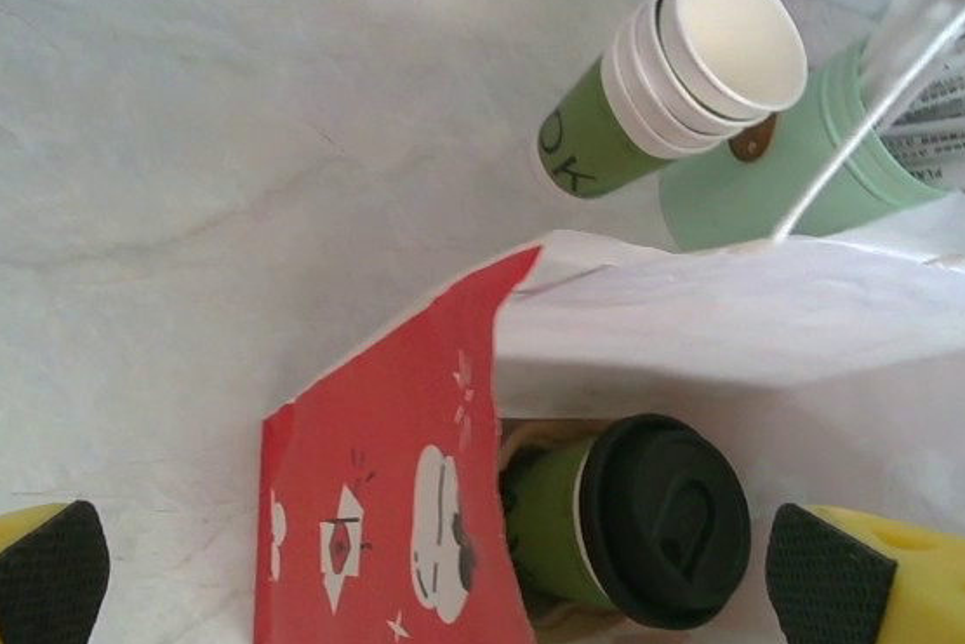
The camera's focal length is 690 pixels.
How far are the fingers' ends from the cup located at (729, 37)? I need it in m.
Approximately 0.342m
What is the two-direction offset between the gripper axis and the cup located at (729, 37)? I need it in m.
Right by 0.154m and up by 0.033m
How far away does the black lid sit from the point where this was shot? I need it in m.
Approximately 0.275m
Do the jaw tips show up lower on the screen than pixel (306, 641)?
No
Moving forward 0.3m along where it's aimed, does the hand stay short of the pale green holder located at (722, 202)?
Yes
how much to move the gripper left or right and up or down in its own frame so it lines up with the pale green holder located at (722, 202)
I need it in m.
Right by 0.196m and down by 0.080m
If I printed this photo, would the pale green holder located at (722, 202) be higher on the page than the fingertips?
Yes
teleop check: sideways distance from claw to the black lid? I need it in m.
Right by 0.093m
